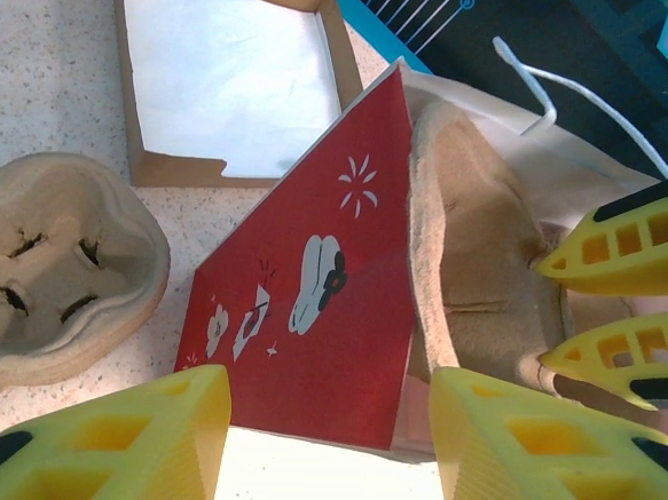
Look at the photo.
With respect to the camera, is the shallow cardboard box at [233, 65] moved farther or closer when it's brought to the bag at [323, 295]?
closer

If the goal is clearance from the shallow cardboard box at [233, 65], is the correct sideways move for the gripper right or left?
right

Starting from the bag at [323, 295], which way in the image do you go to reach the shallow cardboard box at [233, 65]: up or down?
up

